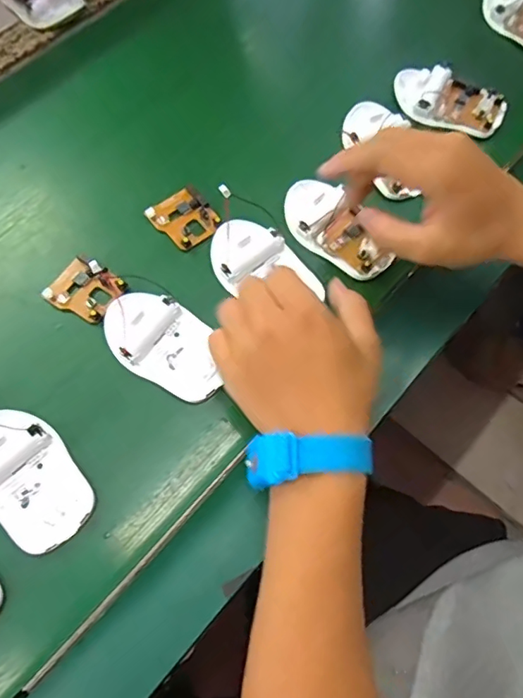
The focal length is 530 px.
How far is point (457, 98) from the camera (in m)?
0.455
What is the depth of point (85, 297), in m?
0.392
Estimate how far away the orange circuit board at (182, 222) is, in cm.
42.1
